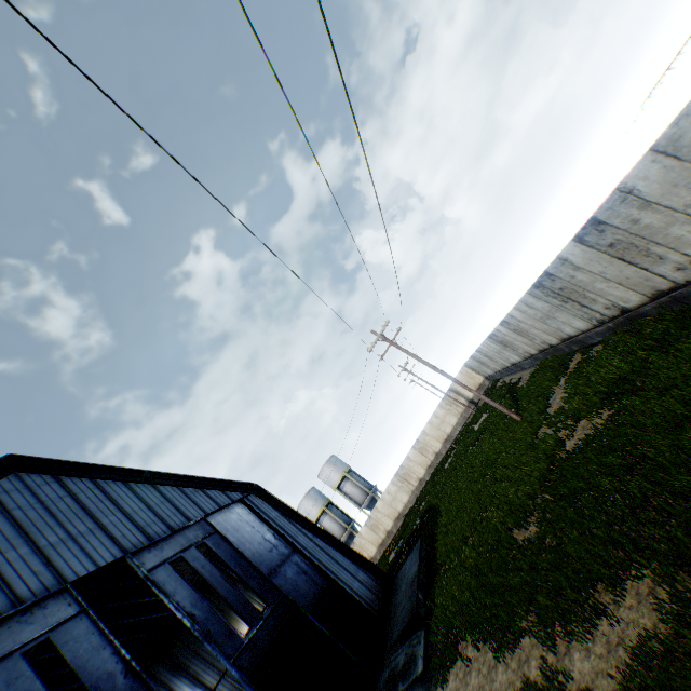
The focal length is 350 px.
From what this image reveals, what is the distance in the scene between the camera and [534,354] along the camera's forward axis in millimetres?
21766

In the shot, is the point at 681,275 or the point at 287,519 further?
the point at 287,519

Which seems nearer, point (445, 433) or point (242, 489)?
point (242, 489)

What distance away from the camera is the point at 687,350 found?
8406mm

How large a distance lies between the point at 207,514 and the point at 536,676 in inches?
627

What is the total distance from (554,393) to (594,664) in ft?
41.8

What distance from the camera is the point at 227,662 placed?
1179cm

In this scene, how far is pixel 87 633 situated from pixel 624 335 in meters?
19.7

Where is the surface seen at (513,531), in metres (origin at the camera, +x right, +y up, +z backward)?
(5.93, -6.58, -12.21)

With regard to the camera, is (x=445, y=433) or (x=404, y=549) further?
(x=445, y=433)

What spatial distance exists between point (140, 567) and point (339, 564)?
12.1 m

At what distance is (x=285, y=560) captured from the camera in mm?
18609

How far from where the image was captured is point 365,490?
49094 mm

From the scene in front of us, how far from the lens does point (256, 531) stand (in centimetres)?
1945

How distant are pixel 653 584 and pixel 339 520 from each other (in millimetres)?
47933

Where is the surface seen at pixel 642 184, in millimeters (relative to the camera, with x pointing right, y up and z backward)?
(6124, 3323, -7113)

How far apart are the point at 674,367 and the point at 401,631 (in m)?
14.8

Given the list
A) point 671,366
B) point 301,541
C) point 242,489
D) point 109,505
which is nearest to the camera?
point 671,366

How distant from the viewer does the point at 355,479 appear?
4928 cm

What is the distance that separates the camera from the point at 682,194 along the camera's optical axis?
22.4 feet

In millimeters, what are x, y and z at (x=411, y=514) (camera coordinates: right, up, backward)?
(7045, -17927, -36656)

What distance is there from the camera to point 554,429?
13.4m

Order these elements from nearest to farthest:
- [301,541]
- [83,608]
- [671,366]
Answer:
1. [671,366]
2. [83,608]
3. [301,541]
